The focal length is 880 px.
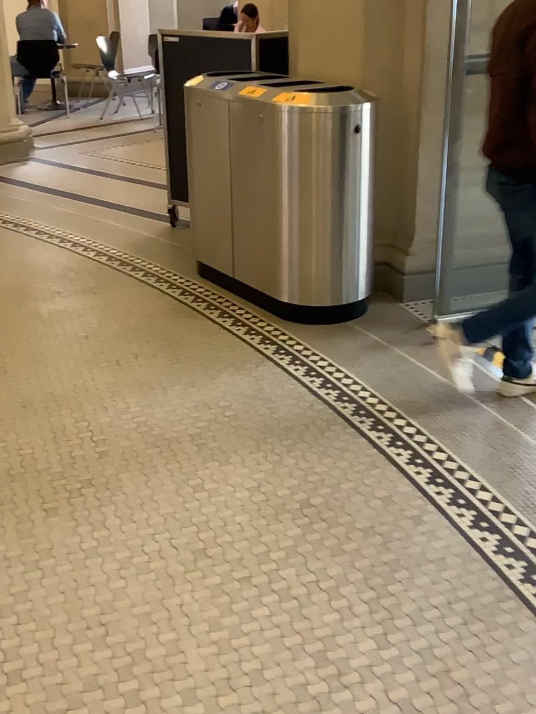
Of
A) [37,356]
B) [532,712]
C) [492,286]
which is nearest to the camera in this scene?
[532,712]

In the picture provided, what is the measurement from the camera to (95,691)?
6.65 ft

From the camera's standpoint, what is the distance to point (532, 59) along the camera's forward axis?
8.86 ft

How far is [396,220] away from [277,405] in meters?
1.44

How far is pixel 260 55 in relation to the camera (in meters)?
4.65

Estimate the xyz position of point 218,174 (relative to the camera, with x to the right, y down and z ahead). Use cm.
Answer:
(-23, -85, 408)

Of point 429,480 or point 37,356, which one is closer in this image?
point 429,480

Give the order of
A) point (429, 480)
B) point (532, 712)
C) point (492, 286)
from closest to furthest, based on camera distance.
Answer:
point (532, 712) < point (429, 480) < point (492, 286)

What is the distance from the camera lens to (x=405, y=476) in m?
2.80

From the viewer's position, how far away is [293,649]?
2.13 metres

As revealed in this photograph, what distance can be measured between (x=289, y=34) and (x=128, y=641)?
3318mm

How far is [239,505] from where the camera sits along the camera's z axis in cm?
268

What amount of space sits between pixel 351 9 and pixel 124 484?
247 centimetres

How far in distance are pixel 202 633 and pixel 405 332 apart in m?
2.02

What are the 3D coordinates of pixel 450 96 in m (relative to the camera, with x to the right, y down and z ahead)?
(0.83, -1.19, 3.94)

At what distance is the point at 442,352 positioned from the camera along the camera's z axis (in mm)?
3634

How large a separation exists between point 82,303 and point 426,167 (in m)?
1.76

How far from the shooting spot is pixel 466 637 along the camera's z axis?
215 centimetres

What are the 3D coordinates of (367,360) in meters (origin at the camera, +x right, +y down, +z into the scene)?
(0.41, 0.02, 3.61)

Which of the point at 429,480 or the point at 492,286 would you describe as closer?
the point at 429,480

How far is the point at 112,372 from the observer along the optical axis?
140 inches

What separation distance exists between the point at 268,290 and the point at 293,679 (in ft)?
7.36
